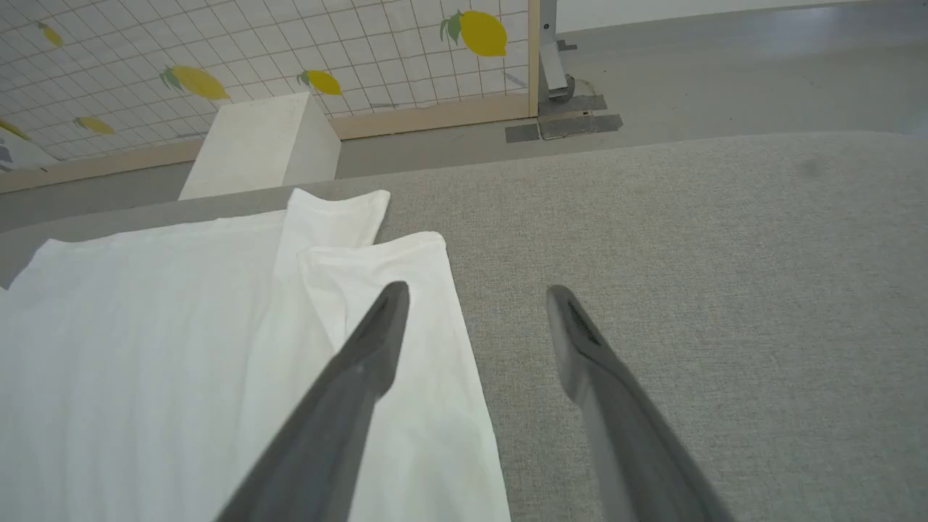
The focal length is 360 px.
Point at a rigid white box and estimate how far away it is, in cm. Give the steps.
Location: (261, 141)
Endpoints: (199, 152), (334, 133)
Apparent size = sqrt((334 - 199)**2 + (152 - 133)**2) = 136 px
True size ~ 27.2 cm
Depth = focal length * true size / apparent size = 360 * 27.2 / 136 = 72.0 cm
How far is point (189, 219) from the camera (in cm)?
32.2
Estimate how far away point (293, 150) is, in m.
0.670
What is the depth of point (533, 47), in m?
0.655
